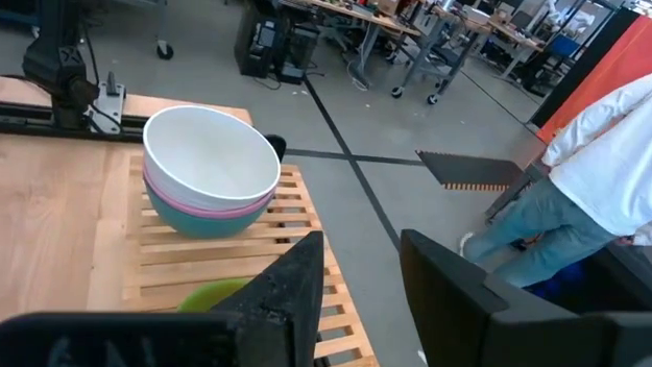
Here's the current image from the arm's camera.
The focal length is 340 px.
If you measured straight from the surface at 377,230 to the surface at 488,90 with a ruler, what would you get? 15.2 ft.
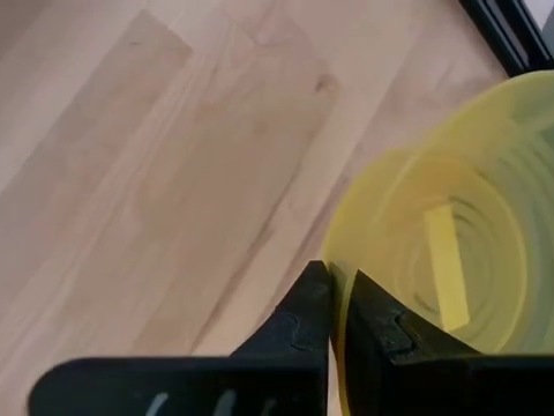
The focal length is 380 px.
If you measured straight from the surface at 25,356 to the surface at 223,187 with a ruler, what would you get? 0.7 ft.
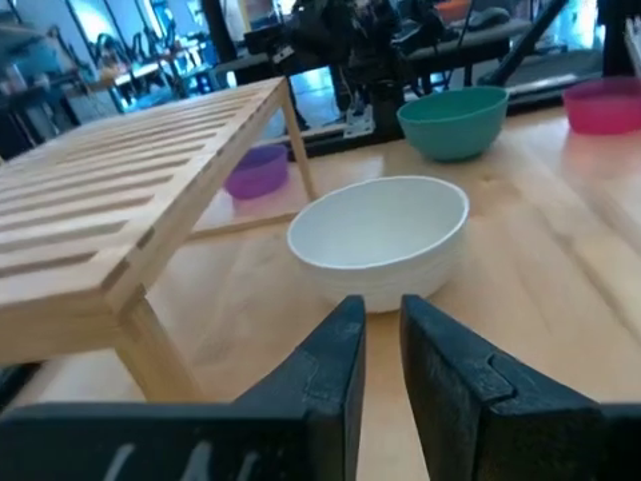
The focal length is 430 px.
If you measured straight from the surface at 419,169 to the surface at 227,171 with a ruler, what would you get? 1.2 ft.
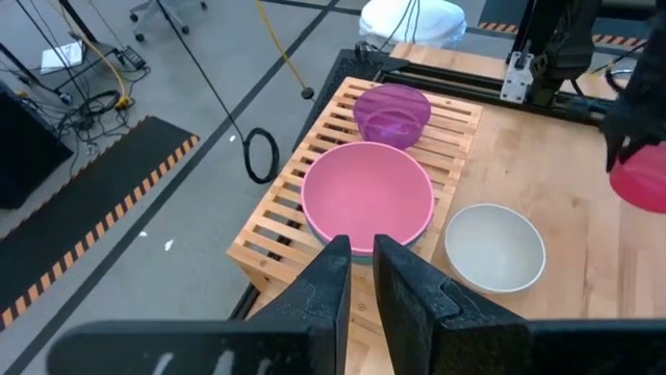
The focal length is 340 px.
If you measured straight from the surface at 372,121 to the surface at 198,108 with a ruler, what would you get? 6.5 ft.
